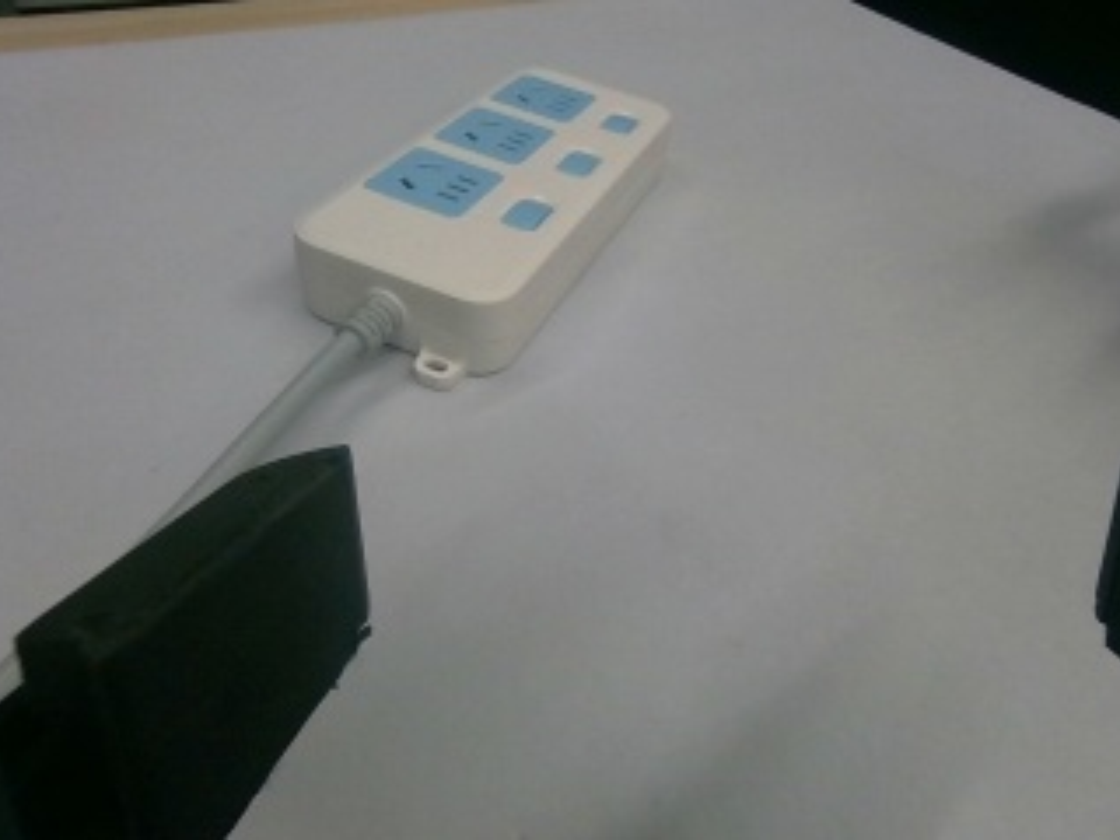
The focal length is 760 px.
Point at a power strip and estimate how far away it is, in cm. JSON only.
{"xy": [467, 229], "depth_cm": 23.6}
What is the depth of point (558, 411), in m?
0.229
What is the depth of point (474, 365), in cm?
22.7
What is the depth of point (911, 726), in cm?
17.7
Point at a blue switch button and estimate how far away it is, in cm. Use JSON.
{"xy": [523, 218], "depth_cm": 24.5}
